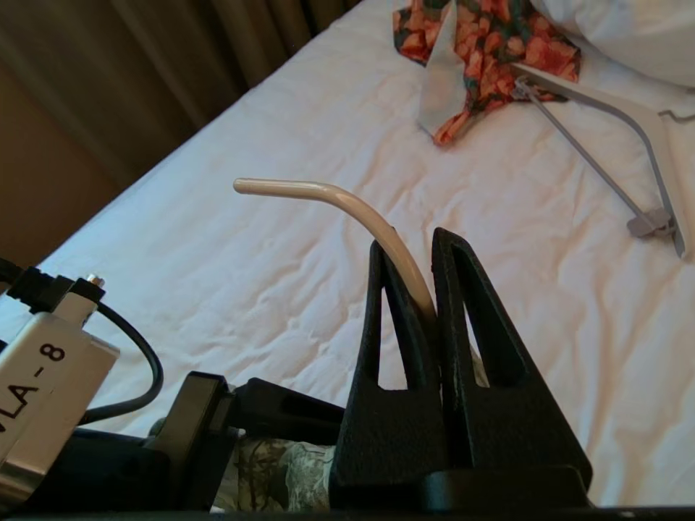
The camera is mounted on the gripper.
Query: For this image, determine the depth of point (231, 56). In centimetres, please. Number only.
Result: 166.7
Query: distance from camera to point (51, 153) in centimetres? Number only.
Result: 144.1
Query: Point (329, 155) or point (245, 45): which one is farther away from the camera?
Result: point (245, 45)
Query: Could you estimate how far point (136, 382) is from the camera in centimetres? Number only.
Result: 65.6
